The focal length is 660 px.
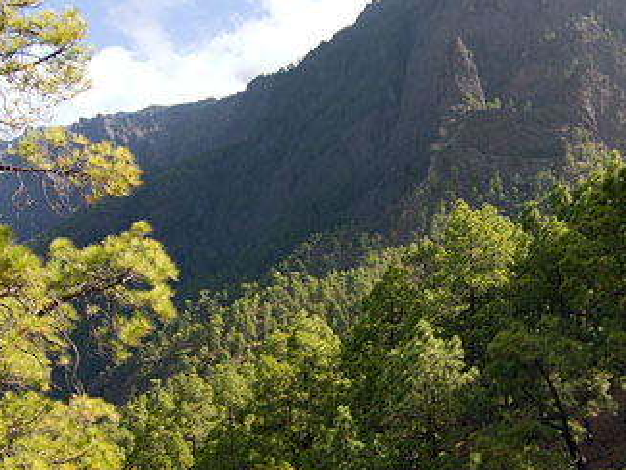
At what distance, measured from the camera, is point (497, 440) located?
44.0 feet

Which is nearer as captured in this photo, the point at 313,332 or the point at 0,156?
the point at 0,156

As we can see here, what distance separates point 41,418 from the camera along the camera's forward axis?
7.41m

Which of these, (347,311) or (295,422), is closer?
(295,422)

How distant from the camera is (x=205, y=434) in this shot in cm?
3758

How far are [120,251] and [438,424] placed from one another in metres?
10.1

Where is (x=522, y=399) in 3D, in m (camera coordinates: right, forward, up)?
(4.84, 14.41, -3.79)

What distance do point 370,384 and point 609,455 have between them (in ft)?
27.3

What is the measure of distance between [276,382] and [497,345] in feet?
38.9

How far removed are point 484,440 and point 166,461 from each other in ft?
57.2

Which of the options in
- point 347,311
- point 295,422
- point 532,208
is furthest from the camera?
point 347,311

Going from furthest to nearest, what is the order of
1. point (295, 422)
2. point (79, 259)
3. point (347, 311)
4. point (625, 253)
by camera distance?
point (347, 311)
point (295, 422)
point (625, 253)
point (79, 259)

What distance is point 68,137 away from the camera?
728cm

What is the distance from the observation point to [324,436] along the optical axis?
60.0 ft

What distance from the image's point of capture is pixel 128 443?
48228 millimetres

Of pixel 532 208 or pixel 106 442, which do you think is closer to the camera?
pixel 106 442

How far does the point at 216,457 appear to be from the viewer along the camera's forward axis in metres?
25.8

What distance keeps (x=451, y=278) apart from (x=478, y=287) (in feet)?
3.60

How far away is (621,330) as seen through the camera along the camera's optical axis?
13.4 metres

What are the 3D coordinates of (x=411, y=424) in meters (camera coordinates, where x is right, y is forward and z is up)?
(2.29, 14.74, -4.35)

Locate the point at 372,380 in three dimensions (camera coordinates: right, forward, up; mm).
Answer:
(2031, 21176, -4731)

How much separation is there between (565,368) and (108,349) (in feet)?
30.9

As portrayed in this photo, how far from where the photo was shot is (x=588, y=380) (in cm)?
1298
